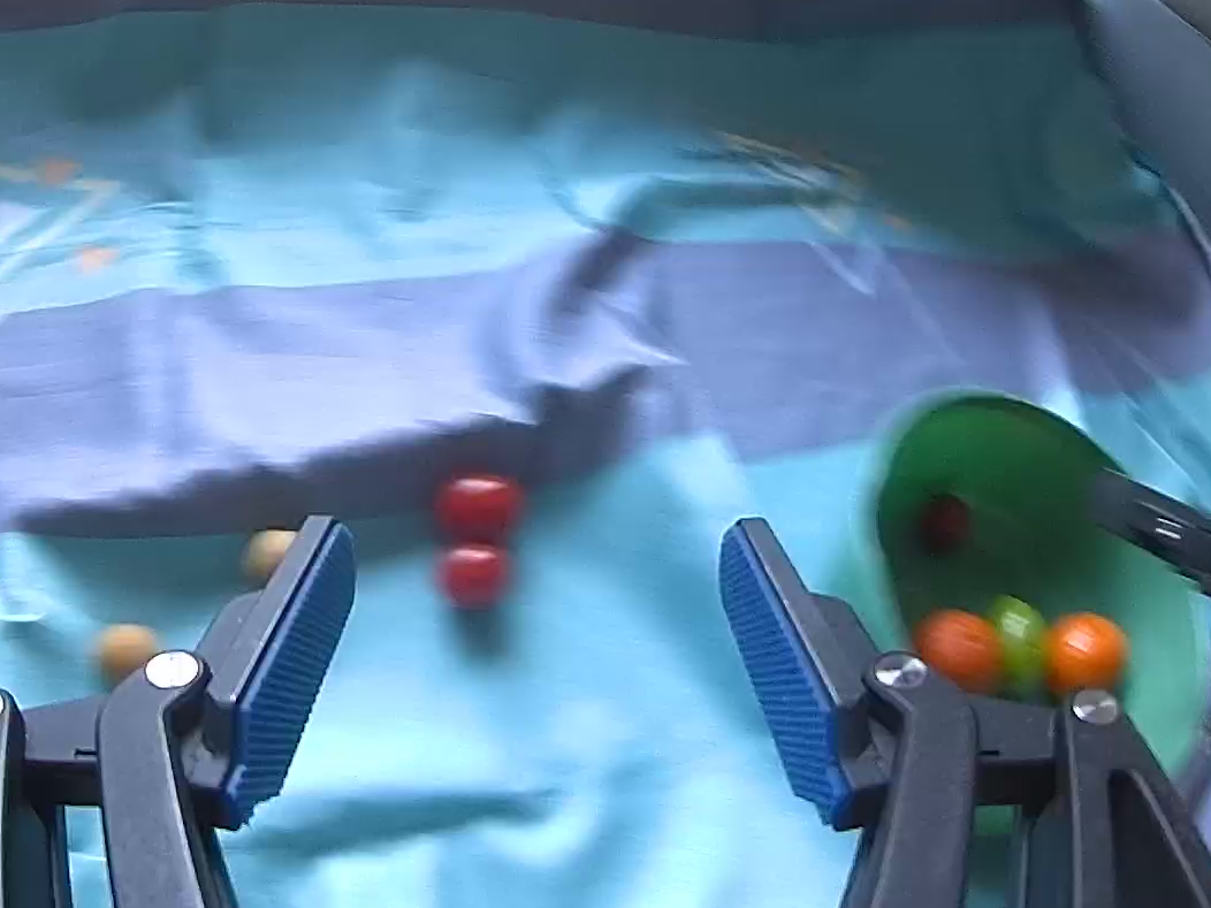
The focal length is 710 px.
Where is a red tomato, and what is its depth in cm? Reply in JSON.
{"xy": [475, 505], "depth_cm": 26.9}
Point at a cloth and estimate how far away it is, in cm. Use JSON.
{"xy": [220, 193], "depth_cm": 40.0}
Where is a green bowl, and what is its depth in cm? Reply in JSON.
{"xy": [1013, 459], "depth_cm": 29.4}
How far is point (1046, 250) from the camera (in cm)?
55.5
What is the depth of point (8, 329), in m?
0.302
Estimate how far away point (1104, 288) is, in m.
0.517
